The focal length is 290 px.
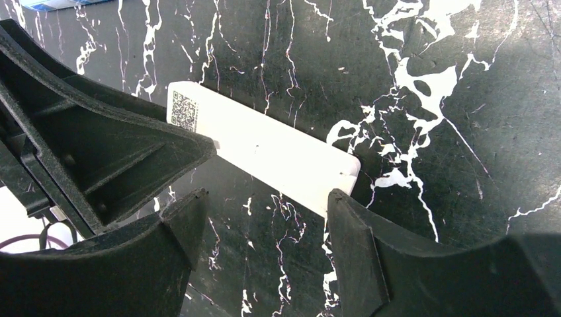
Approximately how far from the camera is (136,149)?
15.4 centimetres

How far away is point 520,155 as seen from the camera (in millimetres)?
122

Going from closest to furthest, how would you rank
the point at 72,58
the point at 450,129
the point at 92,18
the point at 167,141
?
the point at 450,129 < the point at 167,141 < the point at 92,18 < the point at 72,58

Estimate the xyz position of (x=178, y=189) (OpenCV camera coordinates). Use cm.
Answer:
(-9.9, 2.7, 27.6)

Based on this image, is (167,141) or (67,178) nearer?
(67,178)

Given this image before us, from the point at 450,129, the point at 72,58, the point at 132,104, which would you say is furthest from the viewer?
the point at 72,58

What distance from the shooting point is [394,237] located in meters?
0.081

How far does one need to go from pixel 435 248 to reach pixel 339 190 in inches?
2.83

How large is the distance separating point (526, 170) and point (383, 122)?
64 mm

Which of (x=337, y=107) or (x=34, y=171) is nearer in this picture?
(x=34, y=171)

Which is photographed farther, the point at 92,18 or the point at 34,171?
the point at 92,18

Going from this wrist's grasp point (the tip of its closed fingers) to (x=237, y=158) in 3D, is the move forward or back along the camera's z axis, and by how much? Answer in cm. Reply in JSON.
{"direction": "forward", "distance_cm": 3.8}

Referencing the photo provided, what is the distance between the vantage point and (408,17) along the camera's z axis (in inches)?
5.21

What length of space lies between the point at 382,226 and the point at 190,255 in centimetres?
7.8

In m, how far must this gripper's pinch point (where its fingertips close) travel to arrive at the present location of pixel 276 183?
0.026

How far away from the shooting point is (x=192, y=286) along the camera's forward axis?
0.309m

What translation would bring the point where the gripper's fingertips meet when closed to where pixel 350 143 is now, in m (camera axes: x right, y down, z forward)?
(0.048, -0.028, 0.015)

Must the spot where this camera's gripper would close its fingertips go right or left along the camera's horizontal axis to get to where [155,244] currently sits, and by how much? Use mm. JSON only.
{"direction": "left", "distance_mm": 30}

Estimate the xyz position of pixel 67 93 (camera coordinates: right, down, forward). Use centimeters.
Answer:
(-9.1, -2.9, 12.1)

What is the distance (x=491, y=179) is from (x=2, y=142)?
0.733ft

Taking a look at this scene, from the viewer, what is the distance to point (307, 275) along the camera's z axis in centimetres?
21.0

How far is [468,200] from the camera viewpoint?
0.138 metres

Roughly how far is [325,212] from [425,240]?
8.4cm

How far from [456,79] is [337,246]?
0.092 metres

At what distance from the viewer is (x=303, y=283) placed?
0.215 metres

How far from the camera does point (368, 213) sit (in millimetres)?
105

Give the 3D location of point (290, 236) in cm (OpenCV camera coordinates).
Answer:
(0.7, 5.5, 21.0)
